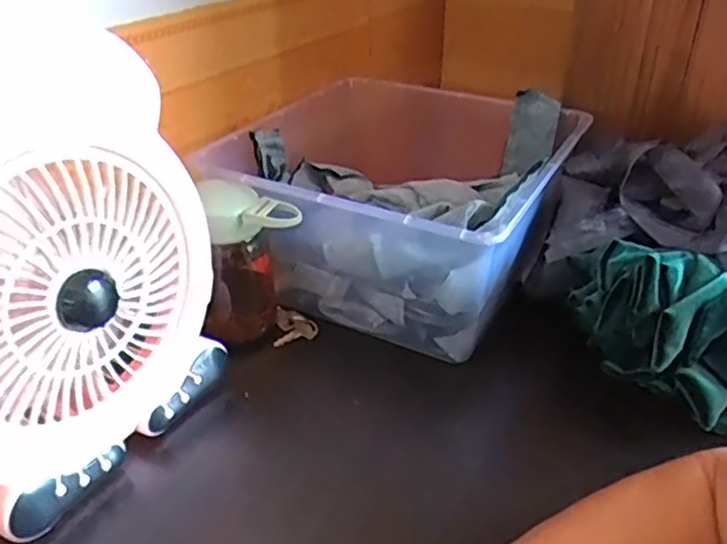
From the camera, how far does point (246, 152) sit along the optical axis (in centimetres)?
63.4

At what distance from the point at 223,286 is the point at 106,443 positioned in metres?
0.158

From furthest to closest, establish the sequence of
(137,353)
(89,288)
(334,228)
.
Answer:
(334,228) > (137,353) > (89,288)

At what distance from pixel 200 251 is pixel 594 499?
0.324 metres

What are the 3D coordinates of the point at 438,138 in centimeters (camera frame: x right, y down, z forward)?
(9.2, -16.4, 80.4)

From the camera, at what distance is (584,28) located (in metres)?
0.700

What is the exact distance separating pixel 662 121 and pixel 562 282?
0.298 metres

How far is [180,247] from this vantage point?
0.486m

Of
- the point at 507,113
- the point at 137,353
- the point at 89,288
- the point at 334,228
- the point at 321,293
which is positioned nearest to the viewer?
the point at 89,288

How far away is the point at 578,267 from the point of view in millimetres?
561

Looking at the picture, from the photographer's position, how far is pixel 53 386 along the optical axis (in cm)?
41.5

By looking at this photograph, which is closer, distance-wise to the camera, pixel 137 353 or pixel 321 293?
pixel 137 353

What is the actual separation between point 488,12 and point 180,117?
0.451 meters

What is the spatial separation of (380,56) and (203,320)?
18.01 inches

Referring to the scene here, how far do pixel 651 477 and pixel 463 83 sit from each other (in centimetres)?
76.9

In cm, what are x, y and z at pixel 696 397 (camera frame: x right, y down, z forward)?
(24.5, 9.2, 47.9)

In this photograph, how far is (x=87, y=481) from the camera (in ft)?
1.440

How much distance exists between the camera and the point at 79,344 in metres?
0.419

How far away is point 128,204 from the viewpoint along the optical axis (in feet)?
1.417

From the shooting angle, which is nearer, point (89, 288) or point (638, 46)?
point (89, 288)

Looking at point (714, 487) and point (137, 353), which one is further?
point (137, 353)

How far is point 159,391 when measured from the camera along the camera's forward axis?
487mm

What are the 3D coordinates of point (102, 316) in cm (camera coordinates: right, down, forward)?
(-16.8, 2.9, 42.0)
